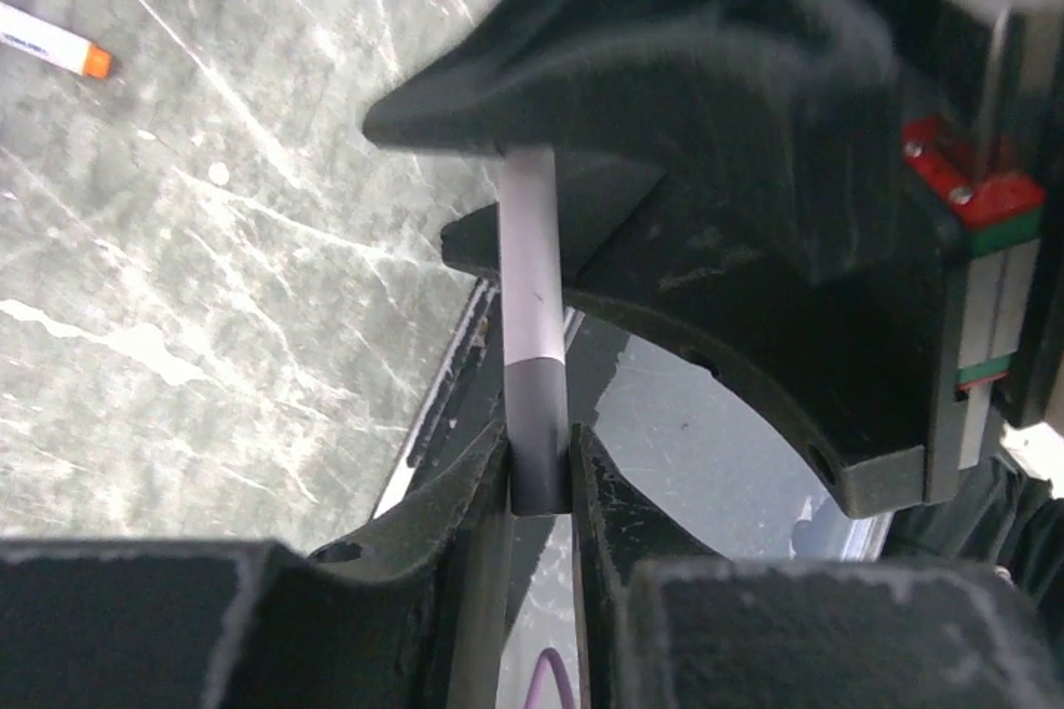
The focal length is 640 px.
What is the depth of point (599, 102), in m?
0.097
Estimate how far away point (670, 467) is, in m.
0.471
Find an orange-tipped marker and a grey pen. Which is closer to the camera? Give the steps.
Orange-tipped marker: at (14, 28), depth ≈ 22.5 cm
Grey pen: at (535, 399), depth ≈ 12.4 cm
Comparison: 12.4 < 22.5
Closer to the camera: grey pen
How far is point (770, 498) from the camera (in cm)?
55.4
